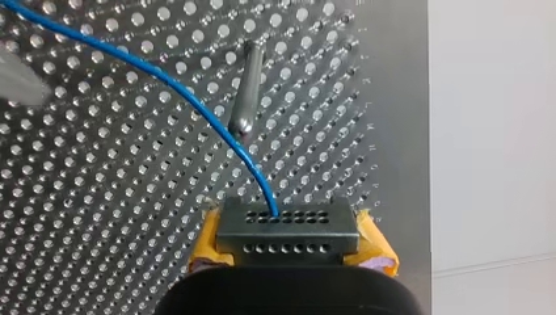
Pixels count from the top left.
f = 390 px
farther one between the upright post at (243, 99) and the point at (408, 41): the point at (408, 41)
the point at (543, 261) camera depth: 1260 mm
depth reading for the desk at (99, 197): 366 mm
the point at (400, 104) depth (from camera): 329 mm
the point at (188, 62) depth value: 309 mm
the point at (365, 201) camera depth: 375 mm
